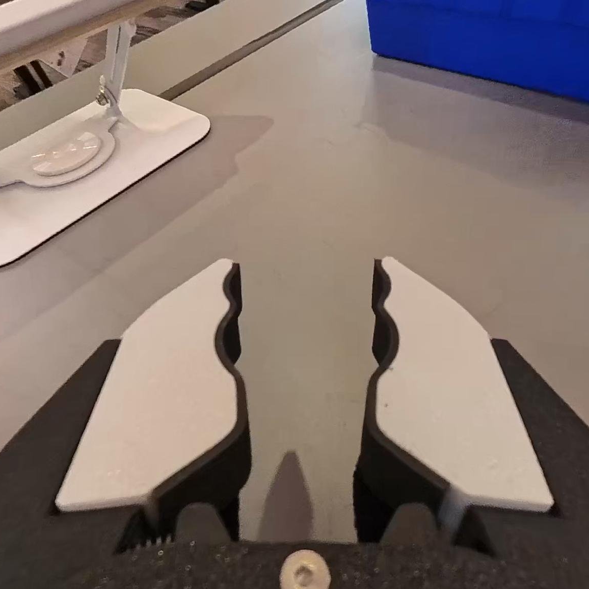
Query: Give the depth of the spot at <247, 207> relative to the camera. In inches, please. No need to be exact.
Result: 12 inches
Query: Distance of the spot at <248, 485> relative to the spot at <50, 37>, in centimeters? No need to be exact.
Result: 27 centimeters
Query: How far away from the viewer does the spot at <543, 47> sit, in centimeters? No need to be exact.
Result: 30 centimeters
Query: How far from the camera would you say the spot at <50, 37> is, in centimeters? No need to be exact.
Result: 25 centimeters
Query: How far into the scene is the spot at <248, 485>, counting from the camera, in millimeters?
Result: 182 millimeters
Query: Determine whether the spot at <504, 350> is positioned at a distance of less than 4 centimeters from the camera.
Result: No
